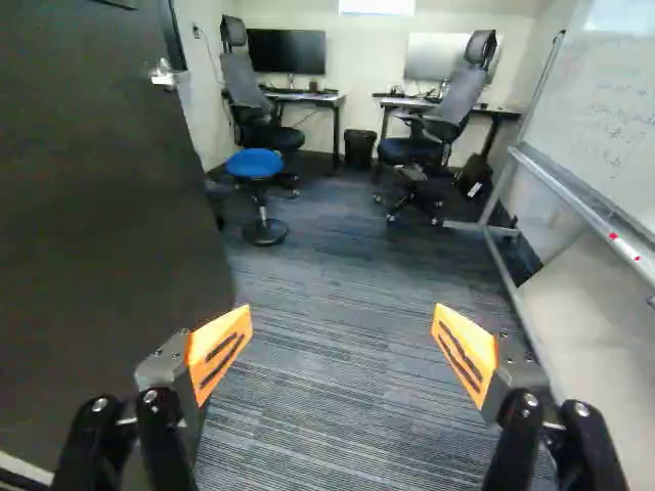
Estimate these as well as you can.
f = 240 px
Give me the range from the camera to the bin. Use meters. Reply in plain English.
The depth of the bin is 2.85 m.
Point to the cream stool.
I don't see a cream stool.
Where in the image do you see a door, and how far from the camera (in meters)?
(102,224), 0.47 m
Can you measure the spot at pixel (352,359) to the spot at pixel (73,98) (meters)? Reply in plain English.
A straight line from the spot at pixel (352,359) to the spot at pixel (73,98) would be 1.13 m long.
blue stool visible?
yep
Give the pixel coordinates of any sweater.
I can't find the sweater in this picture.
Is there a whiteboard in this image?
yep
